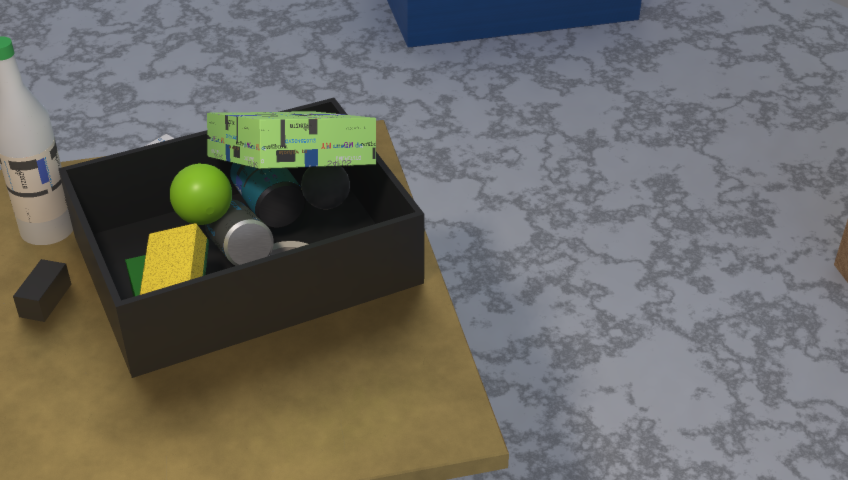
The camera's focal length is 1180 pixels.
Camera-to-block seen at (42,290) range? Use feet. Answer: around 5.0 ft
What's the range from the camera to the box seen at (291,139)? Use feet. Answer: around 4.8 ft
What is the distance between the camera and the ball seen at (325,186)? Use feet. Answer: around 5.1 ft
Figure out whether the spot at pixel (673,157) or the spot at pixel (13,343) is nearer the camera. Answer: the spot at pixel (13,343)
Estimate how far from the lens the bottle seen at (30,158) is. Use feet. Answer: around 5.1 ft
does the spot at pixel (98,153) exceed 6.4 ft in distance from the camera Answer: yes
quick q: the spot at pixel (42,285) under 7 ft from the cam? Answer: yes
